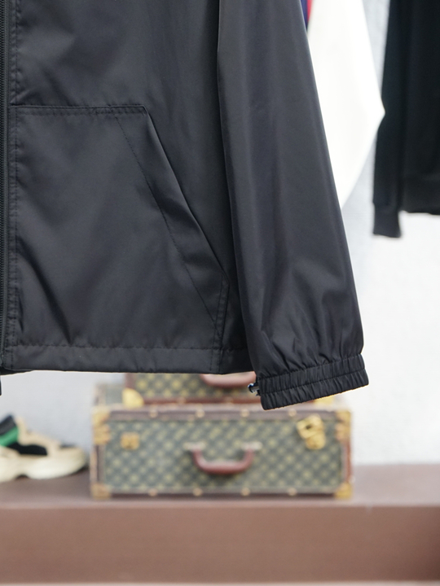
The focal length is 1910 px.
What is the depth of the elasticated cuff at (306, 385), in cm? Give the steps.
Edges: (260, 395), (365, 370)
True size ≈ 11.8 cm
Size in the image = √((365 − 260)² + (395 − 370)²) = 108 px
Distance from the camera = focal length × true size / size in the image = 1910 × 11.8 / 108 = 208.7 cm
